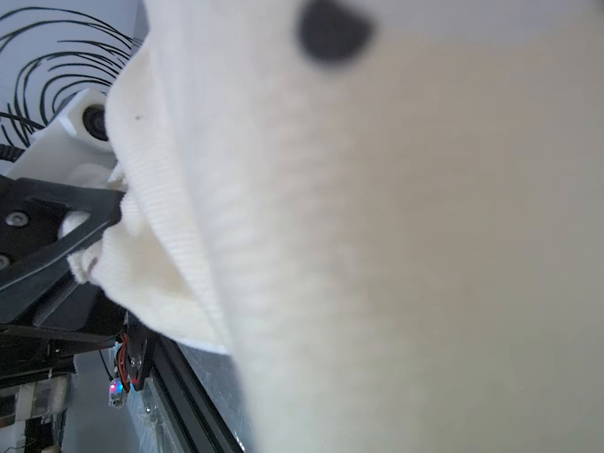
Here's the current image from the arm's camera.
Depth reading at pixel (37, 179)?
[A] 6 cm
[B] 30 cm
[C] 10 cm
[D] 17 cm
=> [D]
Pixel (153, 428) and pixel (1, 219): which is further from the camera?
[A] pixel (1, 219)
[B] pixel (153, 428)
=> [B]
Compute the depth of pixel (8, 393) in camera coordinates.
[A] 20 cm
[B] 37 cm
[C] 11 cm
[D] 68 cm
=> [D]
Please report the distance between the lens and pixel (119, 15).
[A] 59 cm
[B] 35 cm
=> [A]
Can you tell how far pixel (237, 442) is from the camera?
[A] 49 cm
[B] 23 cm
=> [B]
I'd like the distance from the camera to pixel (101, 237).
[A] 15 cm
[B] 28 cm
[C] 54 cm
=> [A]
